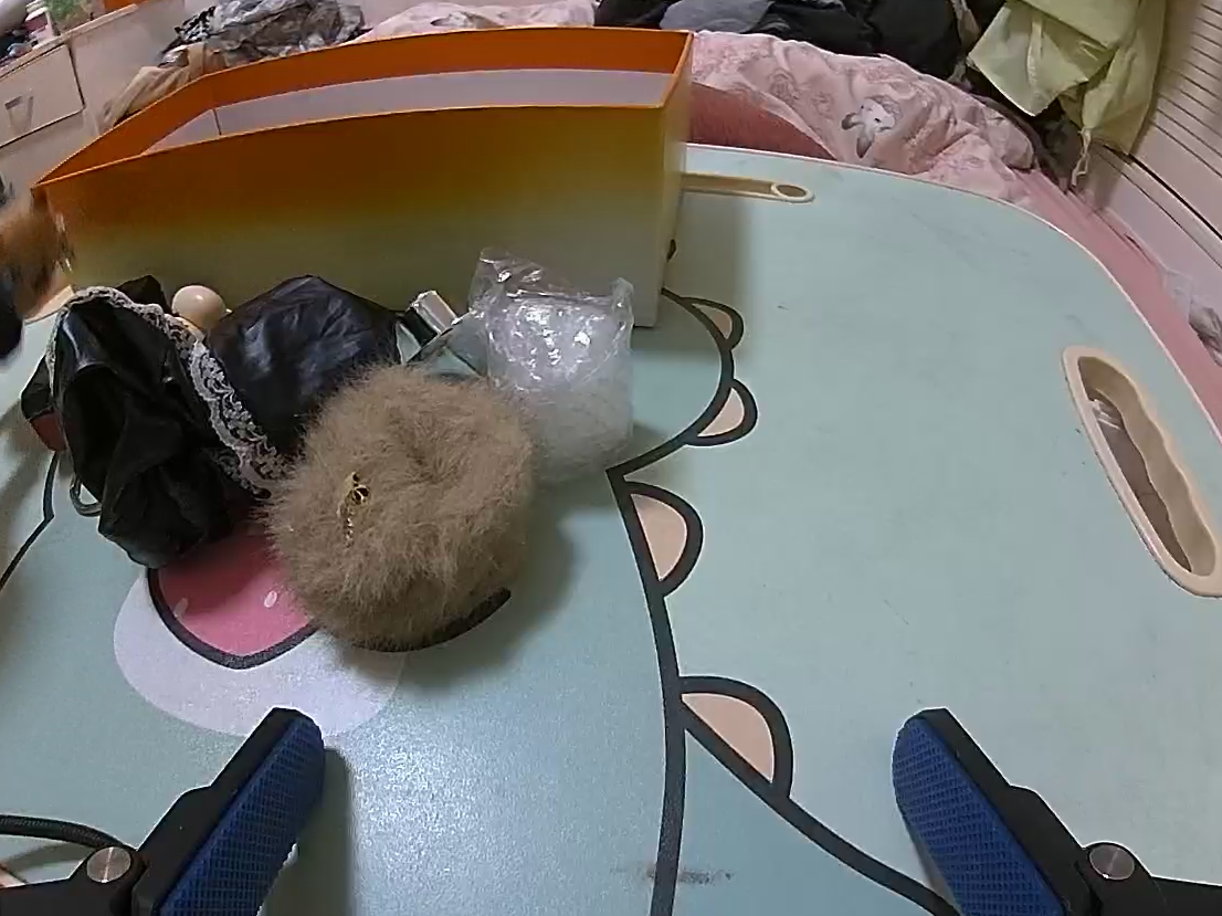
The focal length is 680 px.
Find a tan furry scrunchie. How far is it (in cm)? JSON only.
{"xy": [402, 507], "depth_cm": 11.1}
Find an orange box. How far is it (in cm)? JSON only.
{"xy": [372, 168], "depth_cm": 15.8}
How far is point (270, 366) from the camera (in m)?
0.13
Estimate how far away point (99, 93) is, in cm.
85.8
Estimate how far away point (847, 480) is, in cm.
15.1
